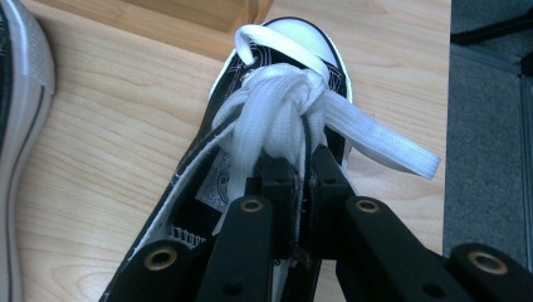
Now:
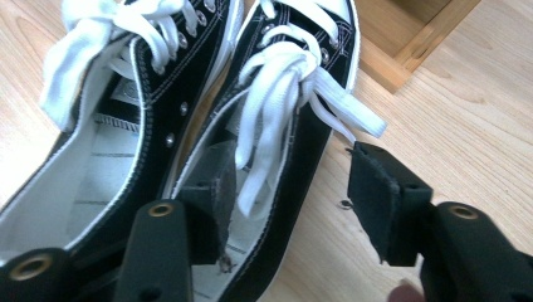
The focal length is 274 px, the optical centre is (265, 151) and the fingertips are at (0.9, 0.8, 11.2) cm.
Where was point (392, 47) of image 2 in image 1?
[224, 23]
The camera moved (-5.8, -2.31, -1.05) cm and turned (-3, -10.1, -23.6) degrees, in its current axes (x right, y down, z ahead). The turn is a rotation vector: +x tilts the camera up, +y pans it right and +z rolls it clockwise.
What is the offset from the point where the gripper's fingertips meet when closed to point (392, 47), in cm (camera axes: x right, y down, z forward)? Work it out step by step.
In image 1: (224, 23)
Lens distortion: small
Corrected for the turn = (224, 23) rotated by (3, 10.1, 23.6) degrees = (330, 9)
Disparity in x = 330 − 392 = -62 px
Pixels from centre = 330 − 265 = 65 px
Depth = (focal length × move right − pixels from centre × move ahead) / disparity = (274 × (-5.8) − 65 × (-1.05)) / (-62) = (-1589.2 − (-68.25)) / (-62) = -1520.95 / (-62) = 24.5 cm
Right of the camera ≈ 11.5 cm
Down from the camera ≈ -9.4 cm
From the fingertips = (right, down, depth) − fingertips = (11.5, -9.4, 24.5) − (0.9, 0.8, 11.2) = (10.6, -10.2, 13.3) cm
Between the fingers? no
